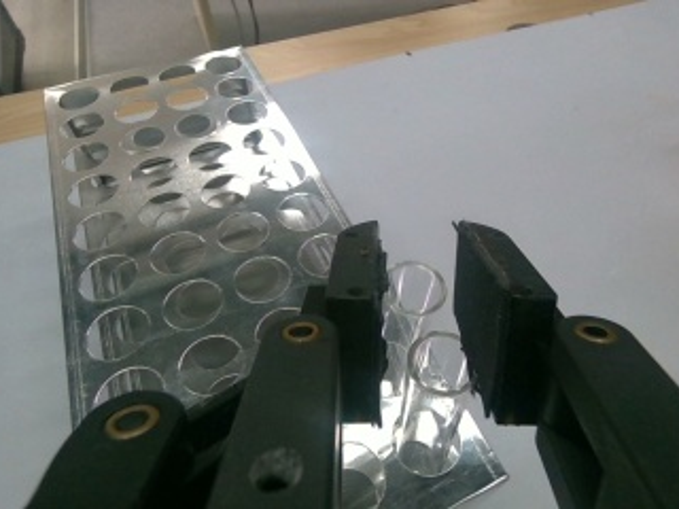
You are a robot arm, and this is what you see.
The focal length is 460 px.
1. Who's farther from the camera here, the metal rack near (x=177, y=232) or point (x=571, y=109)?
Point (x=571, y=109).
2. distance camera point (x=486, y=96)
14 inches.
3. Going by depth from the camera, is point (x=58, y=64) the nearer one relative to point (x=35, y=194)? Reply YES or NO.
NO.
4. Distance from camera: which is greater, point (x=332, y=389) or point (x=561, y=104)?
Point (x=561, y=104).
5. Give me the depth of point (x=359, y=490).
5 inches.
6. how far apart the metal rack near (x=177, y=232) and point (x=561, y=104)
12 inches.
